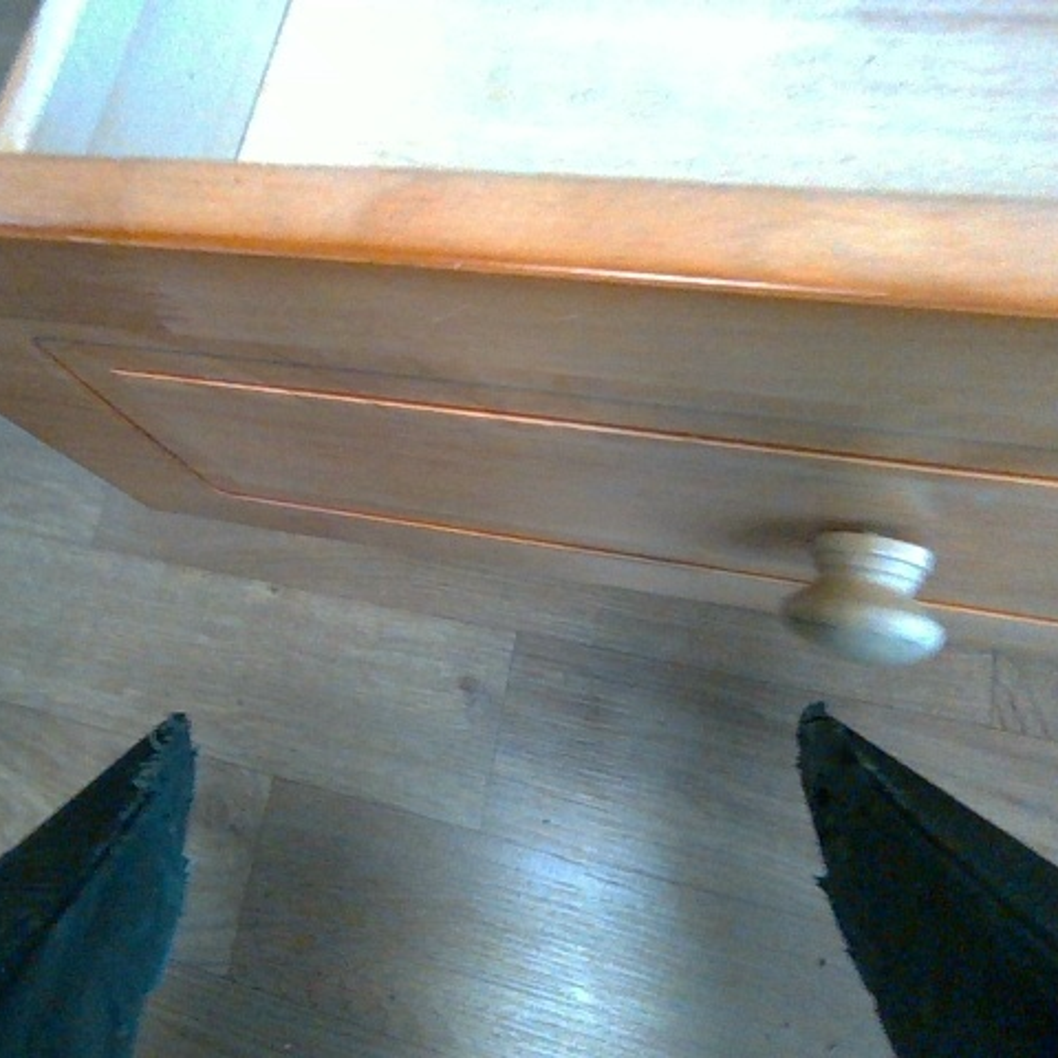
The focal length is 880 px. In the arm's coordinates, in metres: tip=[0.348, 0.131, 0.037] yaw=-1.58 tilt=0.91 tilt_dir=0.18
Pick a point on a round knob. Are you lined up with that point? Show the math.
Round knob: pixel (865, 594)
Where the gripper would land if lowered straight down: (594, 849)
Gap right in the image ≈ 0.057 m
Gap up in the image ≈ 0.030 m
Image right, in the arm's axes = (cos(yaw), sin(yaw)) = (cos(-1.58), sin(-1.58)) = (-0.009, -1.000)
Image up, in the arm's axes = (-sin(yaw), cos(yaw)) = (1.000, -0.009)
Move = gap right × image right + gap up × image up = 0.057 × (-0.009, -1.000) + 0.030 × (1.000, -0.009) = (0.029, -0.057) m
Goal = tip + move = (0.348, 0.131) + (0.029, -0.057) = (0.377, 0.074) m
Distance to move = √(0.029² + (-0.057)²) = 0.064 m
Lined up (within 0.02 m)? 0.064 ≥ 0.02, so no
